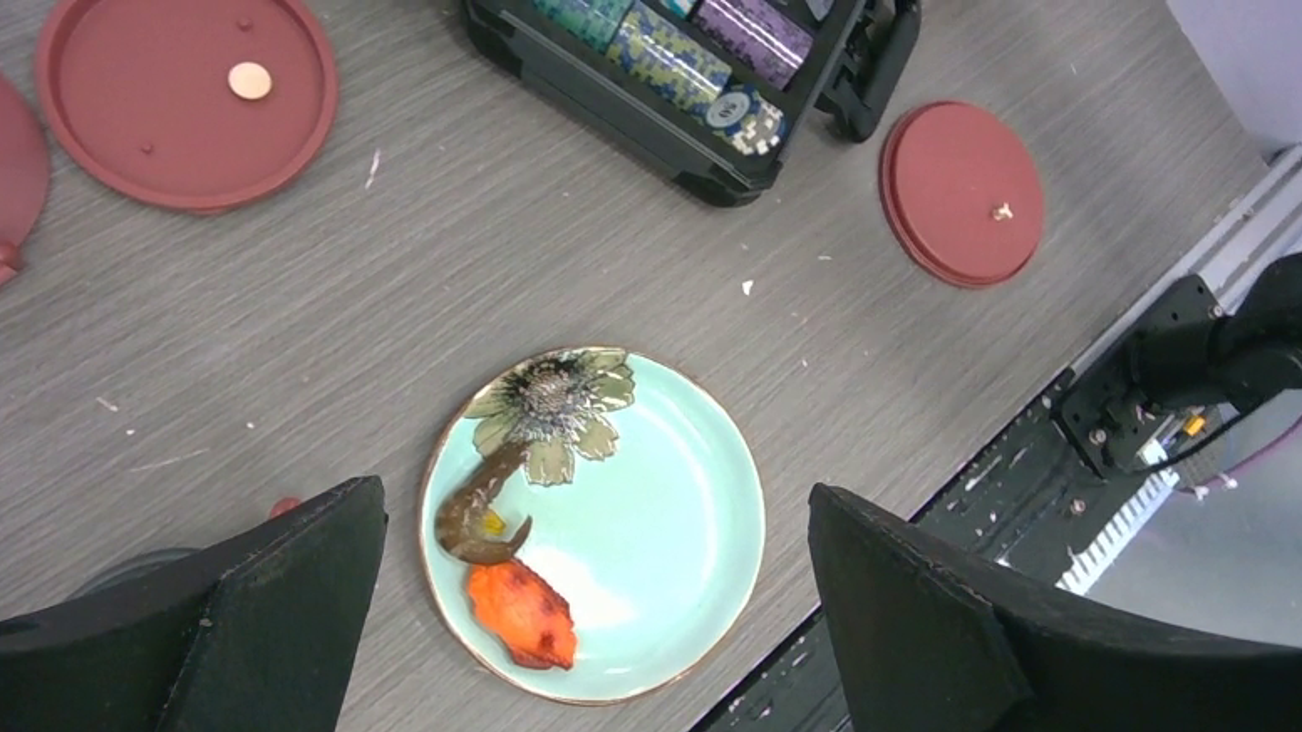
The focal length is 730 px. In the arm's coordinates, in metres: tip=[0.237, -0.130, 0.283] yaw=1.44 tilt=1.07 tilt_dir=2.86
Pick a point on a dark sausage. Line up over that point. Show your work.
Dark sausage: pixel (480, 511)
Spot straight below the gripper: (472, 519)
Error right in the picture ~ 0.004 m
Error up in the picture ~ 0.005 m
Picture right, in the arm's axes = (cos(yaw), sin(yaw)) = (cos(1.44), sin(1.44)) = (0.130, 0.991)
Picture up, in the arm's axes = (-sin(yaw), cos(yaw)) = (-0.991, 0.130)
Move = error right * picture right + error up * picture up = 0.004 * (0.130, 0.991) + 0.005 * (-0.991, 0.130) = (-0.004, 0.005) m
New position = tip + move = (0.237, -0.130) + (-0.004, 0.005) = (0.233, -0.125) m
Distance to move = sqrt((-0.004)**2 + 0.005**2) = 0.006 m
Lined up before the move (within 0.02 m)? 0.006 < 0.02, so yes
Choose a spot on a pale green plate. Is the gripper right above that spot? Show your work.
Pale green plate: pixel (667, 520)
Spot straight below the gripper: (472, 519)
Error right in the picture ~ 0.117 m
Error up in the picture ~ 0.001 m
Picture right, in the arm's axes = (cos(yaw), sin(yaw)) = (cos(1.44), sin(1.44)) = (0.130, 0.991)
Picture up, in the arm's axes = (-sin(yaw), cos(yaw)) = (-0.991, 0.130)
Move = error right * picture right + error up * picture up = 0.117 * (0.130, 0.991) + 0.001 * (-0.991, 0.130) = (0.014, 0.116) m
New position = tip + move = (0.237, -0.130) + (0.014, 0.116) = (0.251, -0.014) m
Distance to move = sqrt(0.014**2 + 0.116**2) = 0.117 m
Lined up (within 0.02 m)? 0.117 >= 0.02, so no
